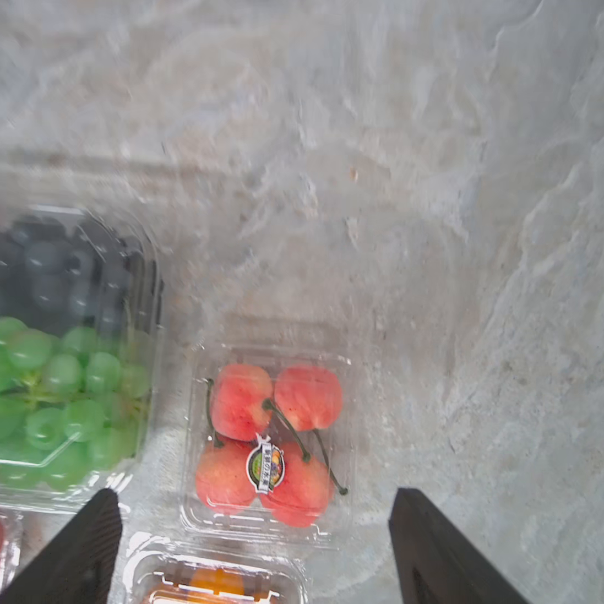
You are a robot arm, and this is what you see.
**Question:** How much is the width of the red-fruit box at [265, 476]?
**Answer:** 0.110 m.

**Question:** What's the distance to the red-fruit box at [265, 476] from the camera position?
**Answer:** 0.208 m.

